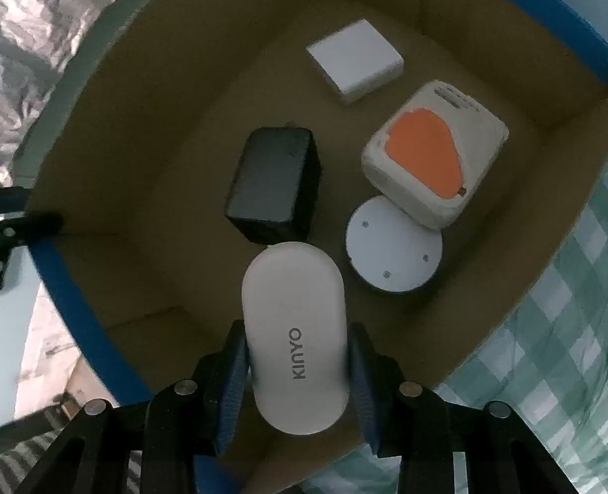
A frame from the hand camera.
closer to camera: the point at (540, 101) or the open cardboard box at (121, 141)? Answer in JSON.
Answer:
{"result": "point at (540, 101)"}
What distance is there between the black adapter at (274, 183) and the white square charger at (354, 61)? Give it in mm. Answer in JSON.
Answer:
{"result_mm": 100}
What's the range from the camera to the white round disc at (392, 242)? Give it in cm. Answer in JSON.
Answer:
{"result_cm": 16.5}
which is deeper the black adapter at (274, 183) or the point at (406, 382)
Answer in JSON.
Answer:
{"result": "black adapter at (274, 183)"}
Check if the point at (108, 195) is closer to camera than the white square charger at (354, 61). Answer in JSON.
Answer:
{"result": false}
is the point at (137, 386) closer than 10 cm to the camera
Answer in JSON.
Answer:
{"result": false}
